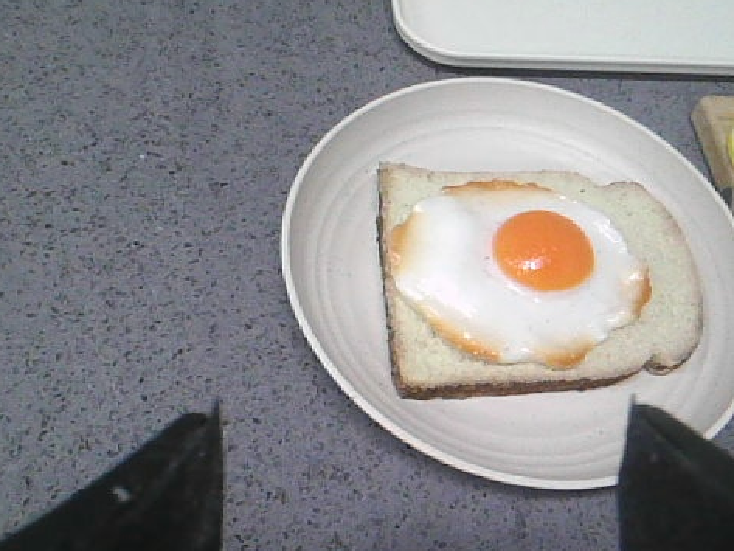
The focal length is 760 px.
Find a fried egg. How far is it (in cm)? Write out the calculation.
Position in the image: (522, 275)
Edge pixels: (444, 190), (591, 349)
Apparent size = √((591 − 444)² + (349 − 190)²) = 217 px
True size ≈ 8.9 cm
Depth = focal length × true size ÷ apparent size = 760 × 8.9 ÷ 217 = 31.2 cm
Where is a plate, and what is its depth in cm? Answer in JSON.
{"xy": [543, 440], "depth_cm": 28.9}
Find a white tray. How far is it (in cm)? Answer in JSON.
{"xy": [694, 8], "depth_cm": 46.9}
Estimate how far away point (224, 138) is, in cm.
35.3
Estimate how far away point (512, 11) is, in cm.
43.6
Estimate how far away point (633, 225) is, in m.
0.336
